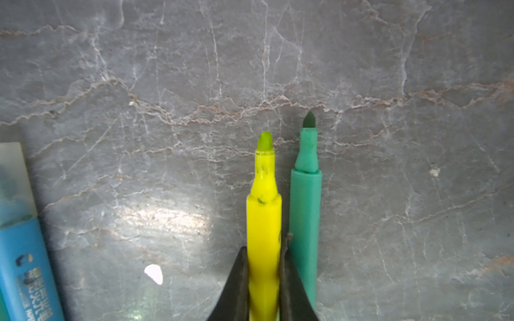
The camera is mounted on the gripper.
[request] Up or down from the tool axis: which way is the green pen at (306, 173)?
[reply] In the gripper's frame, pointing straight at the green pen at (306, 173) requires the gripper to move up.
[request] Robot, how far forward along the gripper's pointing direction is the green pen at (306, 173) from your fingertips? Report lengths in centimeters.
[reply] To be level with the green pen at (306, 173), the gripper must still advance 1.0 centimeters.
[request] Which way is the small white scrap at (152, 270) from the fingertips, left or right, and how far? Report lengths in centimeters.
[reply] Seen from the wrist camera, the small white scrap at (152, 270) is offset from the fingertips by 6.0 centimeters to the left.
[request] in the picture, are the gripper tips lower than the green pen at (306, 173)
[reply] Yes.
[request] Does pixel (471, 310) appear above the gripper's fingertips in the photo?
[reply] No.
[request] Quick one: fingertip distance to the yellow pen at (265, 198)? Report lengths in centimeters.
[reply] The distance separating the yellow pen at (265, 198) from the fingertips is 4.0 centimeters.
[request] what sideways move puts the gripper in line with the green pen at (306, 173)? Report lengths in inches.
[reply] The lateral offset of the green pen at (306, 173) from the gripper fingertips is 0.8 inches to the right.
